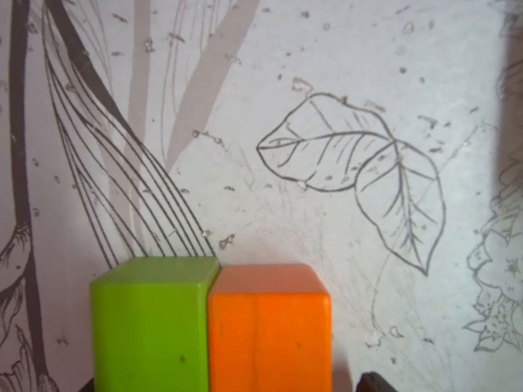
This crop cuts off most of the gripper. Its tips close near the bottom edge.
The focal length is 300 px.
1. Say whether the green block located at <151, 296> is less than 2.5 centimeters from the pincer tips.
no
